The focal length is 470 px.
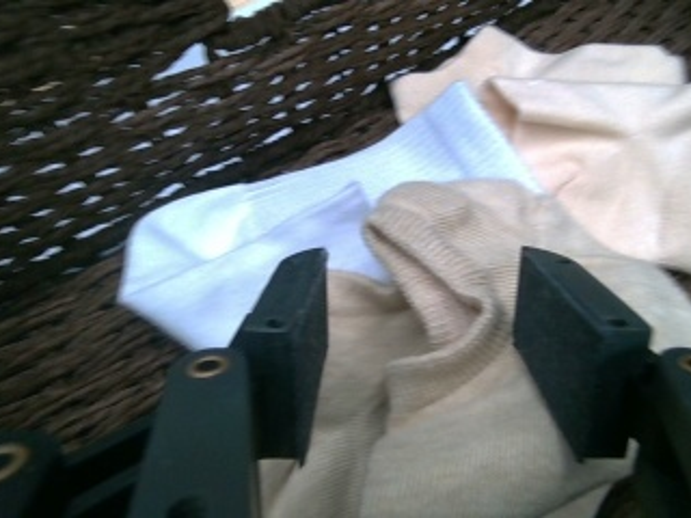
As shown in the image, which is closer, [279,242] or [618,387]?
[618,387]

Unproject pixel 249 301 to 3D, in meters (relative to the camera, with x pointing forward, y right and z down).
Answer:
(0.150, -0.030, 0.013)

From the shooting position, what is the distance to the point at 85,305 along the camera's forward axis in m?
0.181

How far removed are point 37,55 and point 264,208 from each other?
0.269ft

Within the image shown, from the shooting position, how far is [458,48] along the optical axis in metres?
0.224

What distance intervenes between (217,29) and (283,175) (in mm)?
57

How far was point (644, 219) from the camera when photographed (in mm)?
161

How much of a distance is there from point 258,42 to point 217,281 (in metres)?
0.087

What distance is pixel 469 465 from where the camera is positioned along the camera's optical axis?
9.1cm

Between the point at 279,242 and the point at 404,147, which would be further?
the point at 404,147

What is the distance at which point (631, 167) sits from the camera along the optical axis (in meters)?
0.165

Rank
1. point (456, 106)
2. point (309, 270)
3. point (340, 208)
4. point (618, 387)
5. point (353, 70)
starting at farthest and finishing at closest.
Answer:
1. point (353, 70)
2. point (456, 106)
3. point (340, 208)
4. point (309, 270)
5. point (618, 387)

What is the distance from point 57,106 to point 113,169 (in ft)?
0.096

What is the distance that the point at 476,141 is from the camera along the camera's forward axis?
0.563 ft

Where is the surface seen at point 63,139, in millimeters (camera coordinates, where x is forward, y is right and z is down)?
(157, -91, -39)

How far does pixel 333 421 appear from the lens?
0.117 meters

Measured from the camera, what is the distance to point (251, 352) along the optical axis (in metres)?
0.075

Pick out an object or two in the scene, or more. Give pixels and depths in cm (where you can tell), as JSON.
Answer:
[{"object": "tan sock", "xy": [456, 357], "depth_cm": 10.1}, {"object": "paler peach cloth", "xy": [616, 152], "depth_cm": 16.7}, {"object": "white sock", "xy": [262, 227]}]
